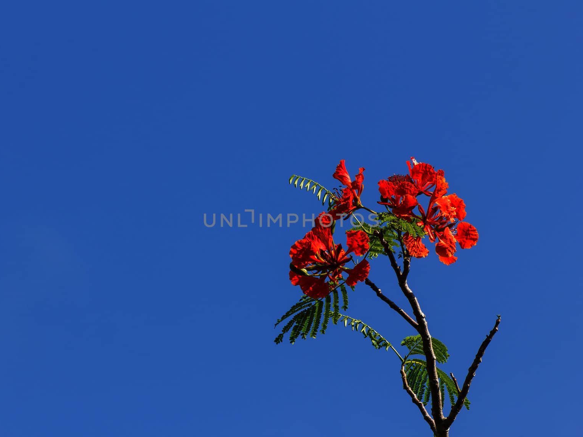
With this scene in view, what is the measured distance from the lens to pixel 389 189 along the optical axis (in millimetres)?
3566

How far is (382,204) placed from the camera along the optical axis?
358 cm

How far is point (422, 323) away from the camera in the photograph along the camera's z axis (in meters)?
3.11

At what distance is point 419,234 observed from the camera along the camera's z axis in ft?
10.7

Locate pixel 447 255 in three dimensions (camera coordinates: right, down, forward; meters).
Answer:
(1.03, 0.24, 3.61)

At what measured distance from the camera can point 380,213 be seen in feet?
11.3

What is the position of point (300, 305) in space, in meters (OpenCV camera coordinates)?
(0.06, 0.56, 3.52)

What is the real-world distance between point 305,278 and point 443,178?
1.16 m

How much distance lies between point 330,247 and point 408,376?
1216 millimetres

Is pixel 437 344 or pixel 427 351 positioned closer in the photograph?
pixel 427 351

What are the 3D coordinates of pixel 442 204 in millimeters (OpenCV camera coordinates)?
(1002, -91, 3630)

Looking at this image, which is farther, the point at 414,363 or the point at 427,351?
the point at 414,363

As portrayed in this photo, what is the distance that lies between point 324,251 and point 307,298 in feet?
1.07

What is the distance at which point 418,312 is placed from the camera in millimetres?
3105

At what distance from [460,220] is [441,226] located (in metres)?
0.15

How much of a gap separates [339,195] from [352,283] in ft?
2.56

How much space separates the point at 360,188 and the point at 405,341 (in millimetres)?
1152

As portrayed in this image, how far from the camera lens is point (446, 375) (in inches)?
153

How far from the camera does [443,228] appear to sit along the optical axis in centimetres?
368

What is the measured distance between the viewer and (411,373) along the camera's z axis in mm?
3903
